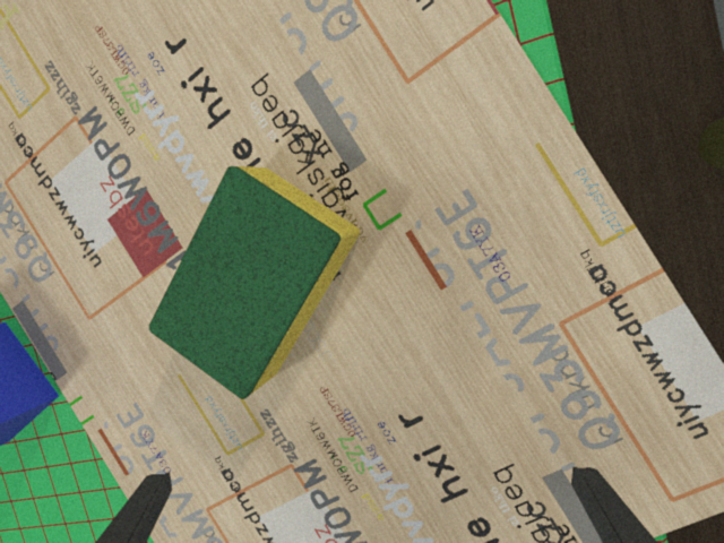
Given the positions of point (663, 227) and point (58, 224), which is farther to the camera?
point (663, 227)

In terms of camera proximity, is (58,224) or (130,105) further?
(58,224)

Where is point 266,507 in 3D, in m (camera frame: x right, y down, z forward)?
(-0.056, 0.138, 0.329)

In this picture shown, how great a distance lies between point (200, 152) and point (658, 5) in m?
1.004

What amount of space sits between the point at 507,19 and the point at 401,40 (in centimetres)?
4.9

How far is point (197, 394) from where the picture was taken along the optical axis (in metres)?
0.330

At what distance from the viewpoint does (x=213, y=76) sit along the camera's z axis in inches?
11.66

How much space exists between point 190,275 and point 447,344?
132 mm

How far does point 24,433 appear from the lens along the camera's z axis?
0.374 m

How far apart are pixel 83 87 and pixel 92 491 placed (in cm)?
25.3

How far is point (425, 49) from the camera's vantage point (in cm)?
26.5

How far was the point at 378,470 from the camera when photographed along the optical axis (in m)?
0.305

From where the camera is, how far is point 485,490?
290 millimetres

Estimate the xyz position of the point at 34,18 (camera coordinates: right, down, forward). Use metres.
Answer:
(-0.187, -0.144, 0.321)

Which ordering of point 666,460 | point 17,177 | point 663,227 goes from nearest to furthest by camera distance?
point 666,460, point 17,177, point 663,227

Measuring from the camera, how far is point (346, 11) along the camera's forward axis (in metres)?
0.272

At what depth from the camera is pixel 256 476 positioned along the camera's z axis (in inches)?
12.88
